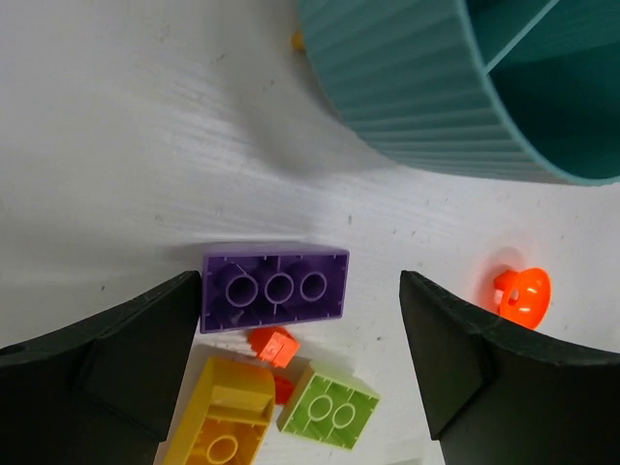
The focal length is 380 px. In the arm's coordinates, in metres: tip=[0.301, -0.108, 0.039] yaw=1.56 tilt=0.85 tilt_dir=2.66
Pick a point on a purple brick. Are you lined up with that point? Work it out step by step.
Purple brick: pixel (274, 288)
Going straight down, the gripper lands at: (288, 274)
Offset right in the image ≈ -0.005 m
Offset up in the image ≈ -0.006 m
Image right, in the arm's axes = (cos(yaw), sin(yaw)) = (cos(1.56), sin(1.56)) = (0.011, 1.000)
Image up, in the arm's axes = (-sin(yaw), cos(yaw)) = (-1.000, 0.011)
Move = offset right * image right + offset up * image up = -0.005 * (0.011, 1.000) + (-0.006) * (-1.000, 0.011) = (0.006, -0.005) m
New position = tip + move = (0.301, -0.108) + (0.006, -0.005) = (0.307, -0.113) m
Distance to move = sqrt(0.006^2 + (-0.005)^2) = 0.008 m
Lined up (within 0.02 m)? 0.008 < 0.02, so yes
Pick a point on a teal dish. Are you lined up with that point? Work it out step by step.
Teal dish: pixel (455, 87)
Going straight down, the gripper lands at: (288, 274)
Offset right in the image ≈ 0.016 m
Offset up in the image ≈ 0.061 m
Image right, in the arm's axes = (cos(yaw), sin(yaw)) = (cos(1.56), sin(1.56)) = (0.011, 1.000)
Image up, in the arm's axes = (-sin(yaw), cos(yaw)) = (-1.000, 0.011)
Move = offset right * image right + offset up * image up = 0.016 * (0.011, 1.000) + 0.061 * (-1.000, 0.011) = (-0.061, 0.017) m
New position = tip + move = (0.301, -0.108) + (-0.061, 0.017) = (0.240, -0.091) m
Distance to move = sqrt((-0.061)^2 + 0.017^2) = 0.063 m
Lined up (within 0.02 m)? 0.063 >= 0.02, so no
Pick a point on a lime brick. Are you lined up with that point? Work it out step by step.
Lime brick: pixel (329, 407)
Going straight down, the gripper lands at: (288, 274)
Offset right in the image ≈ 0.022 m
Offset up in the image ≈ -0.069 m
Image right, in the arm's axes = (cos(yaw), sin(yaw)) = (cos(1.56), sin(1.56)) = (0.011, 1.000)
Image up, in the arm's axes = (-sin(yaw), cos(yaw)) = (-1.000, 0.011)
Move = offset right * image right + offset up * image up = 0.022 * (0.011, 1.000) + (-0.069) * (-1.000, 0.011) = (0.069, 0.021) m
New position = tip + move = (0.301, -0.108) + (0.069, 0.021) = (0.370, -0.087) m
Distance to move = sqrt(0.069^2 + 0.021^2) = 0.072 m
Lined up (within 0.02 m)? 0.072 >= 0.02, so no
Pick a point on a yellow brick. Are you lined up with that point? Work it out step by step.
Yellow brick: pixel (221, 417)
Going straight down, the gripper lands at: (288, 274)
Offset right in the image ≈ -0.030 m
Offset up in the image ≈ -0.056 m
Image right, in the arm's axes = (cos(yaw), sin(yaw)) = (cos(1.56), sin(1.56)) = (0.011, 1.000)
Image up, in the arm's axes = (-sin(yaw), cos(yaw)) = (-1.000, 0.011)
Move = offset right * image right + offset up * image up = -0.030 * (0.011, 1.000) + (-0.056) * (-1.000, 0.011) = (0.056, -0.031) m
New position = tip + move = (0.301, -0.108) + (0.056, -0.031) = (0.357, -0.139) m
Distance to move = sqrt(0.056^2 + (-0.031)^2) = 0.064 m
Lined up (within 0.02 m)? 0.064 >= 0.02, so no
